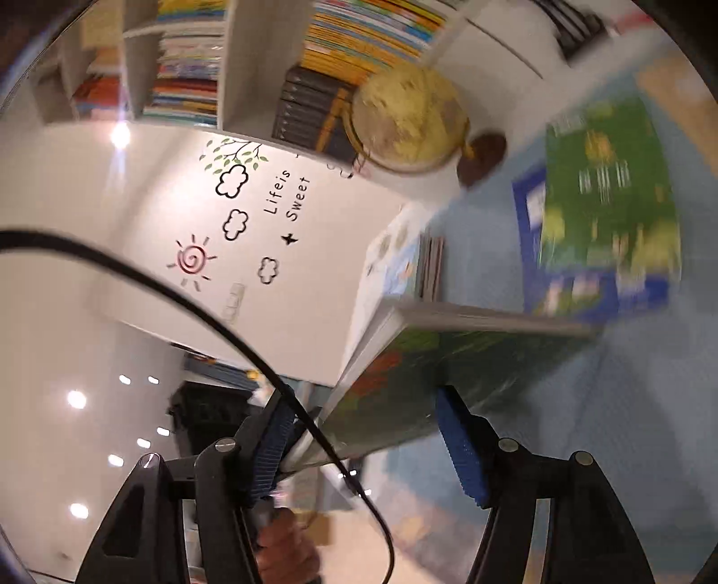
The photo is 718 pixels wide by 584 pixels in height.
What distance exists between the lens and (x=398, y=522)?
324mm

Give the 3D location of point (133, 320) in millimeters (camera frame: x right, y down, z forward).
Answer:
(-1469, 15, 1326)

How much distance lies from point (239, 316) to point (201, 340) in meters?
0.287

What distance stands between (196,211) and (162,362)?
2919mm

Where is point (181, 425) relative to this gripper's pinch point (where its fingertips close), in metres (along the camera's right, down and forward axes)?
(-0.152, 0.053, 0.053)

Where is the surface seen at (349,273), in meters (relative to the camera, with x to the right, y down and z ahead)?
(-0.084, -0.298, 1.840)

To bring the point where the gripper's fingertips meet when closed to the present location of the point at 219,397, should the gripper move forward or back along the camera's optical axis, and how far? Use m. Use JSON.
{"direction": "forward", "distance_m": 0.113}

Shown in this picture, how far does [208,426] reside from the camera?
0.679ft

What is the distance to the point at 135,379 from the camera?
9.954ft

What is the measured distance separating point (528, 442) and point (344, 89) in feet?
2.144

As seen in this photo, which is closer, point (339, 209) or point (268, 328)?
point (268, 328)

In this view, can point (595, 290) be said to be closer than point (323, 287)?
Yes

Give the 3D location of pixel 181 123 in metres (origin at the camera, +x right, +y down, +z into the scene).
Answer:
(-0.499, -0.539, 0.498)

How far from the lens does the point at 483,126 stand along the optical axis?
1.374 ft

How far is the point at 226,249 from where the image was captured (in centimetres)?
157.5

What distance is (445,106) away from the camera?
0.933 ft

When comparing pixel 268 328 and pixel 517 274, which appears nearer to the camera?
pixel 517 274

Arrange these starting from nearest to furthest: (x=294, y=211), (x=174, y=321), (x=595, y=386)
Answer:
(x=595, y=386) < (x=174, y=321) < (x=294, y=211)

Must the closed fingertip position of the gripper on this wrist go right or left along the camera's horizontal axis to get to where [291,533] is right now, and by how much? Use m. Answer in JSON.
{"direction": "left", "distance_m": 0.063}

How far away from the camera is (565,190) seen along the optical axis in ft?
0.698

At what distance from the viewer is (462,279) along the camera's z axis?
38.2cm

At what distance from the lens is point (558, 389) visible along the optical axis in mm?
193

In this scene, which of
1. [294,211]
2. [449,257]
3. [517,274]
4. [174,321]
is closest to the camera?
[517,274]

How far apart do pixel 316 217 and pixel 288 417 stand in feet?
6.286

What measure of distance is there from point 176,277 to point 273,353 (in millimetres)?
801

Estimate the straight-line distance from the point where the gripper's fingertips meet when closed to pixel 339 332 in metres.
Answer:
1.617

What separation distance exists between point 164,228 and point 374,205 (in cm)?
157.9
